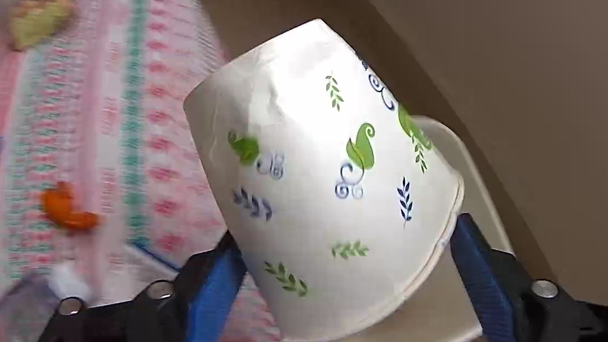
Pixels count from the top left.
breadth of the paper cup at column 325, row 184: 70 mm.
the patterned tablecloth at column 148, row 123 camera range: 262 mm.
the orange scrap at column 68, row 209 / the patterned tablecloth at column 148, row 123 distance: 108 mm.
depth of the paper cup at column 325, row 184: 91 mm.
